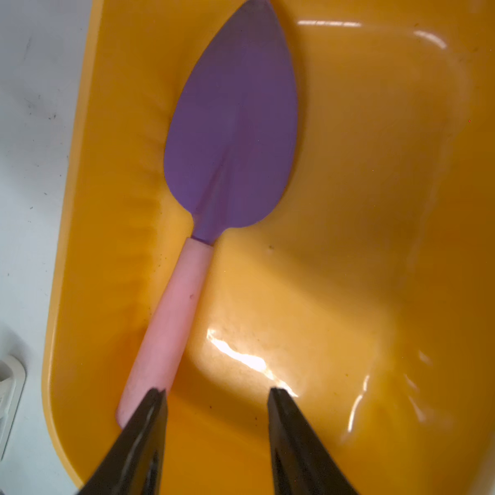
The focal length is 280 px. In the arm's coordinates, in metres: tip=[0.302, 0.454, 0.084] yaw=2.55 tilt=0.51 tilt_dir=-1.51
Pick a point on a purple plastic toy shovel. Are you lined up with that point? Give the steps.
Purple plastic toy shovel: at (232, 135)
Spot straight below the gripper: (247, 333)
Gap right in the image: about -0.008 m
Gap up in the image: about 0.102 m
Image right, in the arm's axes = (cos(yaw), sin(yaw)) = (cos(2.55), sin(2.55)) = (-0.830, 0.558)
Image up, in the arm's axes = (-sin(yaw), cos(yaw)) = (-0.558, -0.830)
Move = gap right * image right + gap up * image up = -0.008 * (-0.830, 0.558) + 0.102 * (-0.558, -0.830) = (-0.050, -0.089) m
Goal = tip + move = (0.302, 0.454) + (-0.050, -0.089) = (0.252, 0.365) m
Length of the move = sqrt((-0.050)^2 + (-0.089)^2) = 0.102 m
Lined up (within 0.02 m)? 0.102 >= 0.02, so no
